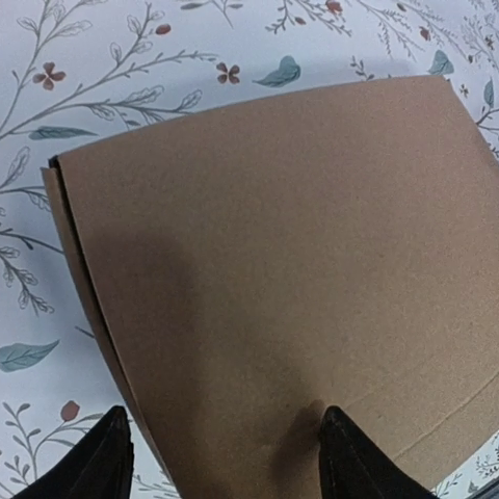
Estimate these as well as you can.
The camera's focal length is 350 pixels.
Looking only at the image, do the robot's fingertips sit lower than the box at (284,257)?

yes

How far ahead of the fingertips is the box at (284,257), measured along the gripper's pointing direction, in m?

0.032 m

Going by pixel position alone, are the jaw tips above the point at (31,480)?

yes

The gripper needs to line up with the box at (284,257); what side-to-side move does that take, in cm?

1.7 cm right

